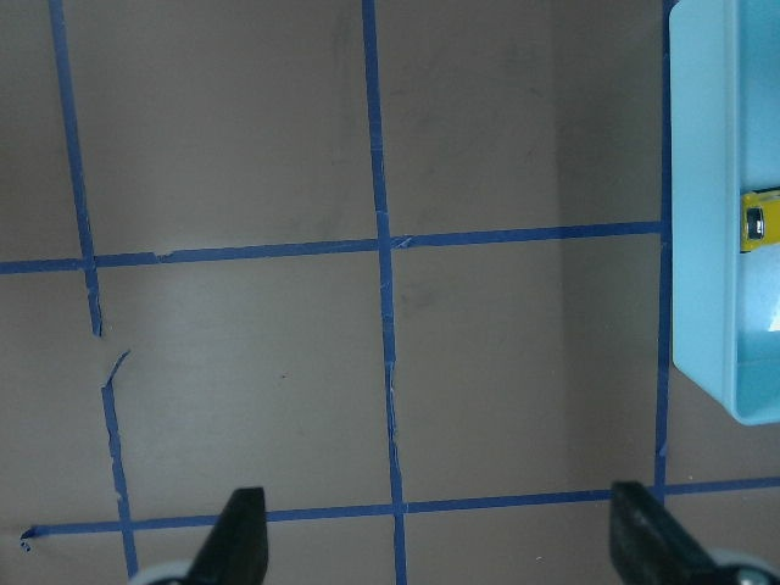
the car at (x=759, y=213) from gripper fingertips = 0.409 metres
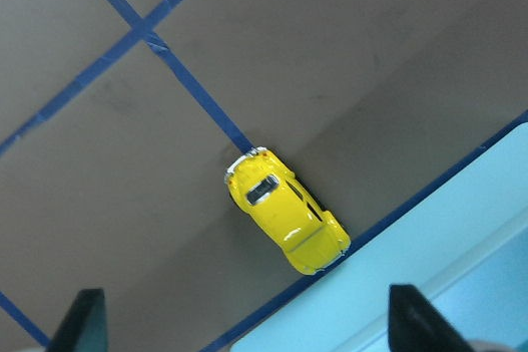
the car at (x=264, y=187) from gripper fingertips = 0.176 metres
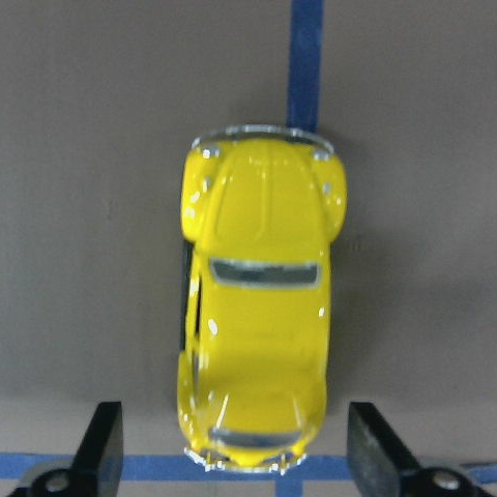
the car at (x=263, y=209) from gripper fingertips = 0.075 metres
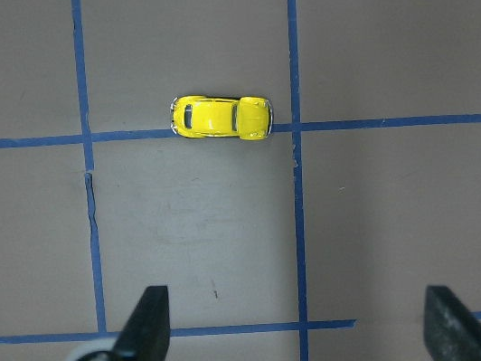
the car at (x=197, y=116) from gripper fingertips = 0.311 metres
